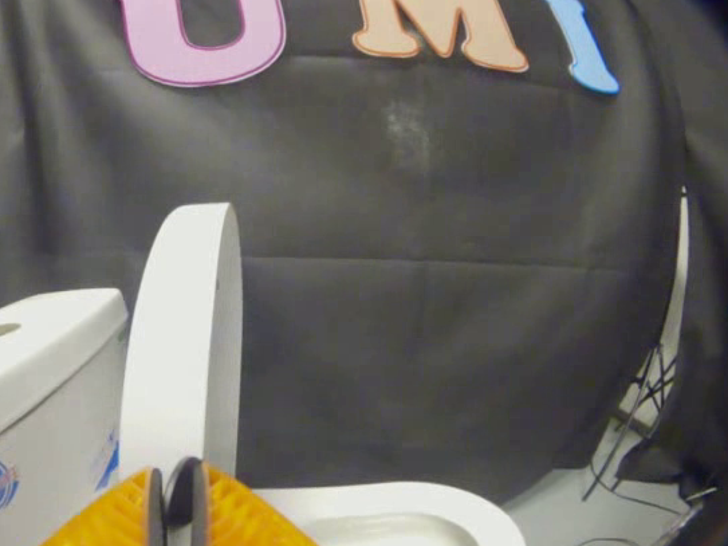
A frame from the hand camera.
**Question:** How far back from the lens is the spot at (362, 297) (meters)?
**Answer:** The spot at (362, 297) sits about 0.78 meters away.

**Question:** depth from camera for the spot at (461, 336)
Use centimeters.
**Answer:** Roughly 82 centimeters from the viewpoint.

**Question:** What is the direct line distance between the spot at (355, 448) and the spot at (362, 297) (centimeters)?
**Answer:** approx 35 centimeters

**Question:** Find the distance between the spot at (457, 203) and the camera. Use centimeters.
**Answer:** It's about 79 centimeters away.

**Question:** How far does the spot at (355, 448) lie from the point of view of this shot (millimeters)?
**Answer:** 822 millimeters, roughly.

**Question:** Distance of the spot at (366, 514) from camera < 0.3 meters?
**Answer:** No

